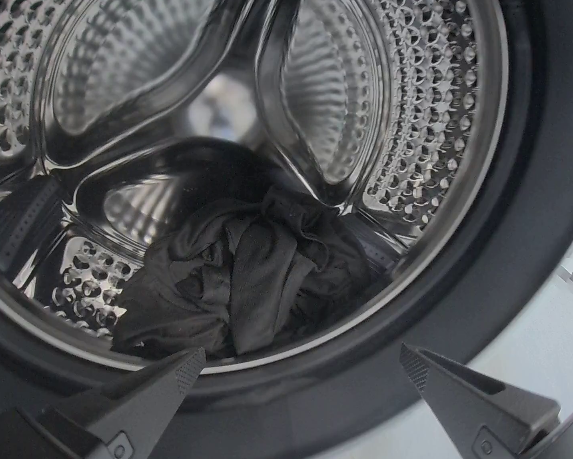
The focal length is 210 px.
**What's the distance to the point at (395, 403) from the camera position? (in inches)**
3.5in

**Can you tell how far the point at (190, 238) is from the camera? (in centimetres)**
15.4cm

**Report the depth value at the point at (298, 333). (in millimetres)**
138mm

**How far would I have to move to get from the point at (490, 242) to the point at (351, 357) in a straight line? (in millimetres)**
117mm

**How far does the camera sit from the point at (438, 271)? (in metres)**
0.122m

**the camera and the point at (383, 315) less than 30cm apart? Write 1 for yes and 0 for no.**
1

